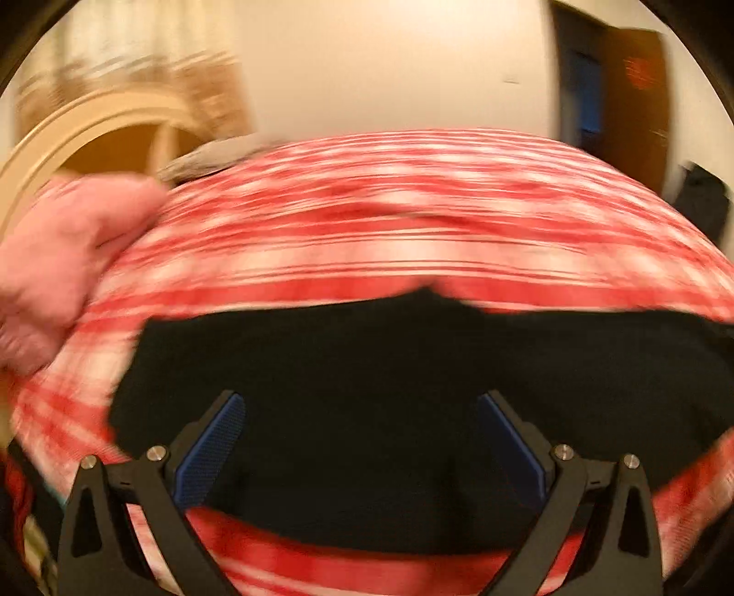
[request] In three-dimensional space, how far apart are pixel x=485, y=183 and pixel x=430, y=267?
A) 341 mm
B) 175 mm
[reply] A)
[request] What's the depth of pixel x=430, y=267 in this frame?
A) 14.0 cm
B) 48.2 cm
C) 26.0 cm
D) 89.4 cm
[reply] C)
